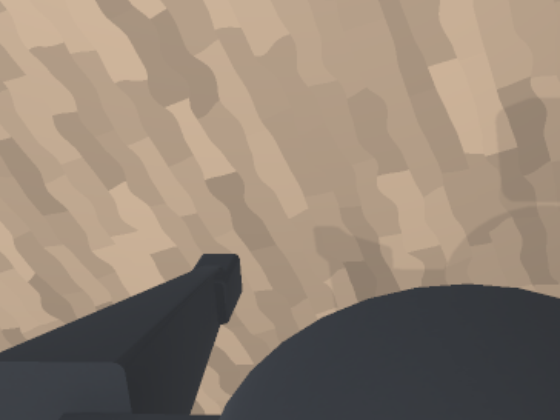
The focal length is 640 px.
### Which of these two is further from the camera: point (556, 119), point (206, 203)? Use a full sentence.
Of point (556, 119) and point (206, 203), the one with the larger depth is point (206, 203).

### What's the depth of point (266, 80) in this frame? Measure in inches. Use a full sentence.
In this image, the depth of point (266, 80) is roughly 8 inches.

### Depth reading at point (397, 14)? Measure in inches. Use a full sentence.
From the look of it, point (397, 14) is 7 inches from the camera.

